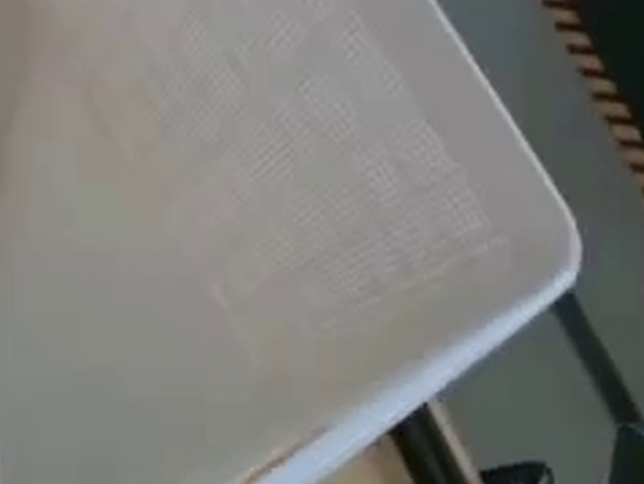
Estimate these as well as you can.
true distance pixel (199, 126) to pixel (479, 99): 15.8 centimetres
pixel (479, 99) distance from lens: 32.2 centimetres
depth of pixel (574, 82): 211.6 centimetres
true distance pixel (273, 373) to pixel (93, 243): 11.5 centimetres
